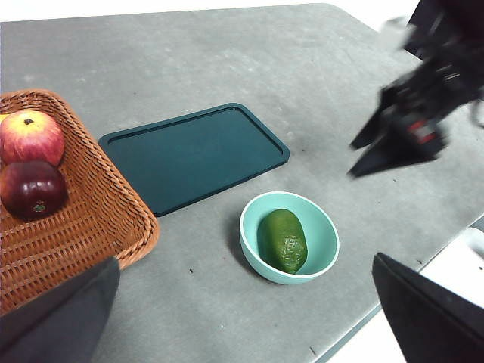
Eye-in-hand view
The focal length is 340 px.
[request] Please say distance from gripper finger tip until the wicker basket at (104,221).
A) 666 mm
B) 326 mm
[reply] B)
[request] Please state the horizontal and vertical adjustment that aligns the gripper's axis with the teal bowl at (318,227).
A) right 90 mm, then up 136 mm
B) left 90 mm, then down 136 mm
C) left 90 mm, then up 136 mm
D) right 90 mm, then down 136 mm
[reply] D)
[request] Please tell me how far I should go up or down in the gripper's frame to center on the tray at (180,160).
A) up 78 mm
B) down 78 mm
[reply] B)
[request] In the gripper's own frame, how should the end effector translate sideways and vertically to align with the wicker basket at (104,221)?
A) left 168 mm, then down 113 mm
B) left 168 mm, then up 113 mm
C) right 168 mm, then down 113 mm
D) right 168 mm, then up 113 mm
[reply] A)
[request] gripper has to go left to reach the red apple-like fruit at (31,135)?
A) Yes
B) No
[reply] A)
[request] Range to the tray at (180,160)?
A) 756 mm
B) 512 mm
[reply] B)
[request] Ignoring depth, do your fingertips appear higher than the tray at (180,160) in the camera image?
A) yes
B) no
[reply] B)
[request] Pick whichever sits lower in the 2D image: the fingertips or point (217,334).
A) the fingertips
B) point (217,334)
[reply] B)
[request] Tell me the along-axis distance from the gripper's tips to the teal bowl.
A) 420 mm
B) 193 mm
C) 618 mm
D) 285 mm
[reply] D)
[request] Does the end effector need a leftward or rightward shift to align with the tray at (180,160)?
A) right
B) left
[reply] B)
